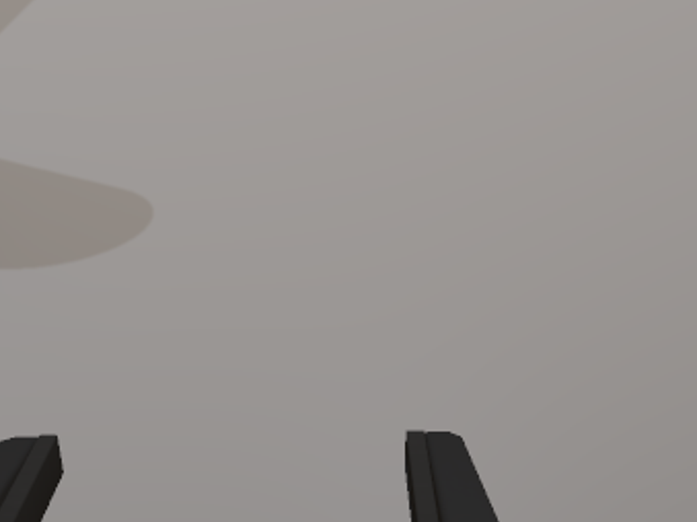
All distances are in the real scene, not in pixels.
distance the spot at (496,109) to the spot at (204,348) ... 8.1 cm.
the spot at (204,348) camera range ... 18.6 cm.
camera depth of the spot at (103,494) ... 20.2 cm.
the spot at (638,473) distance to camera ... 20.7 cm.
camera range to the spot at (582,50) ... 16.3 cm.
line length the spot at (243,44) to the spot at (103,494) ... 11.2 cm.
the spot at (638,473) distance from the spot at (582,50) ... 10.6 cm.
